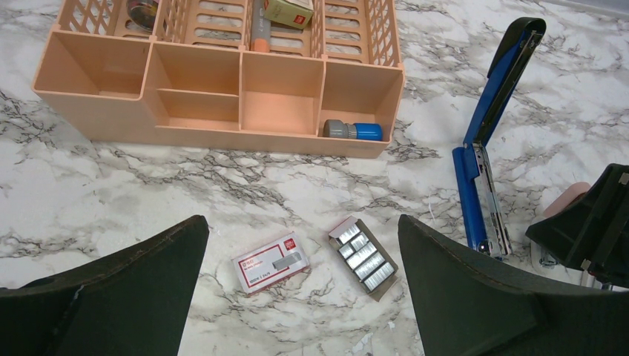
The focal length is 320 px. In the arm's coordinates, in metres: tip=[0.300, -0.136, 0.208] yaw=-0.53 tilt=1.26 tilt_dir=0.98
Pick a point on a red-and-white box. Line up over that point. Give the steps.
Red-and-white box: pixel (265, 266)
Where the gripper would land: (275, 268)
Offset right in the picture ≈ -0.010 m
Offset up in the picture ≈ 0.001 m
Picture right, in the arm's axes = (cos(yaw), sin(yaw)) = (cos(-0.53), sin(-0.53)) = (0.863, -0.506)
Picture up, in the arm's axes = (-sin(yaw), cos(yaw)) = (0.506, 0.863)
Move = offset right * picture right + offset up * picture up = -0.010 * (0.863, -0.506) + 0.001 * (0.506, 0.863) = (-0.008, 0.006) m
Goal = tip + move = (0.300, -0.136) + (-0.008, 0.006) = (0.292, -0.130) m
Length of the move = sqrt((-0.008)^2 + 0.006^2) = 0.010 m
Lined up to begin with (within 0.02 m)? 0.010 < 0.02, so yes
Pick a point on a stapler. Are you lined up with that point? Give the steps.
Stapler: pixel (486, 229)
Where the gripper would land: (275, 268)
Offset right in the picture ≈ 0.235 m
Offset up in the picture ≈ 0.044 m
Picture right, in the arm's axes = (cos(yaw), sin(yaw)) = (cos(-0.53), sin(-0.53)) = (0.863, -0.506)
Picture up, in the arm's axes = (-sin(yaw), cos(yaw)) = (0.506, 0.863)
Move = offset right * picture right + offset up * picture up = 0.235 * (0.863, -0.506) + 0.044 * (0.506, 0.863) = (0.225, -0.081) m
Goal = tip + move = (0.300, -0.136) + (0.225, -0.081) = (0.525, -0.217) m
Length of the move = sqrt(0.225^2 + (-0.081)^2) = 0.239 m
Lined up (within 0.02 m)? 0.239 >= 0.02, so no
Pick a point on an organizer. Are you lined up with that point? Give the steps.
Organizer: pixel (177, 105)
Where the gripper would land: (275, 268)
Offset right in the picture ≈ -0.108 m
Offset up in the picture ≈ 0.159 m
Picture right, in the arm's axes = (cos(yaw), sin(yaw)) = (cos(-0.53), sin(-0.53)) = (0.863, -0.506)
Picture up, in the arm's axes = (-sin(yaw), cos(yaw)) = (0.506, 0.863)
Move = offset right * picture right + offset up * picture up = -0.108 * (0.863, -0.506) + 0.159 * (0.506, 0.863) = (-0.013, 0.192) m
Goal = tip + move = (0.300, -0.136) + (-0.013, 0.192) = (0.287, 0.056) m
Length of the move = sqrt((-0.013)^2 + 0.192^2) = 0.192 m
Lined up (within 0.02 m)? 0.192 >= 0.02, so no
